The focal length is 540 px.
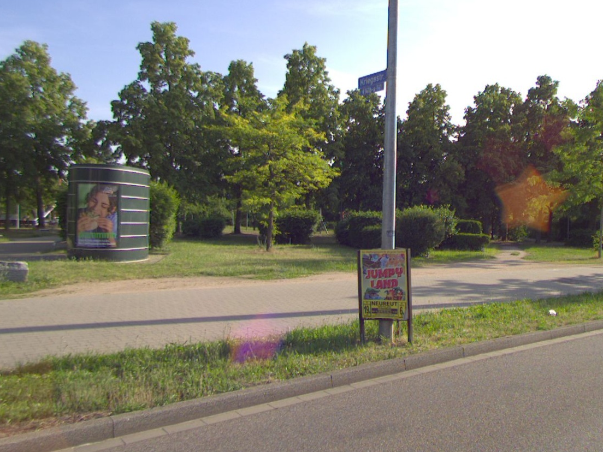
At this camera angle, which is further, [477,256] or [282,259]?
[477,256]

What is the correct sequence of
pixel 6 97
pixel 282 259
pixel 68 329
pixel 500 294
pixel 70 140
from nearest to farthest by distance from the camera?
pixel 68 329 → pixel 500 294 → pixel 282 259 → pixel 6 97 → pixel 70 140

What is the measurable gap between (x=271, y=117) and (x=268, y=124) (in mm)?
494

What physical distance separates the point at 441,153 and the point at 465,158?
1.83 metres

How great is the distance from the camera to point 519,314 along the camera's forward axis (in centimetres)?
864

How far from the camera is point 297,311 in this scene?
8697 millimetres

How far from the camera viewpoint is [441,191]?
126 feet

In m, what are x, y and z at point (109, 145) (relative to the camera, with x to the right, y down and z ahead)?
(-12.91, -5.26, 38.24)

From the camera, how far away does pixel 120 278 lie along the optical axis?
39.8 feet

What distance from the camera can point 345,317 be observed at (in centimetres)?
827

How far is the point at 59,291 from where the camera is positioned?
9949 millimetres

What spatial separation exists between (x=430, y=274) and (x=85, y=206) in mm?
9762

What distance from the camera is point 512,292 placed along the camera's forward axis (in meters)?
11.6

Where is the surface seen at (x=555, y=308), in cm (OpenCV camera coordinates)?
(440, 138, 902)

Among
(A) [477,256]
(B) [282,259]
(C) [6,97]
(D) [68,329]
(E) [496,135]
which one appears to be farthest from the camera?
(E) [496,135]

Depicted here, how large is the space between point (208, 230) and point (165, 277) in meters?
20.6

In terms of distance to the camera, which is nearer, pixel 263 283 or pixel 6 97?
pixel 263 283

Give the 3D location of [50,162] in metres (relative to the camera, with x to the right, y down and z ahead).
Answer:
(-16.12, -3.96, 36.92)

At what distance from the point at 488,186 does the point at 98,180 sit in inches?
1312

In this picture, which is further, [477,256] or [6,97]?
[6,97]

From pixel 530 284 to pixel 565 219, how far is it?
44.9m

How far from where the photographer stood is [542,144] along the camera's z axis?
41168 mm

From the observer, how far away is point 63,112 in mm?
41405
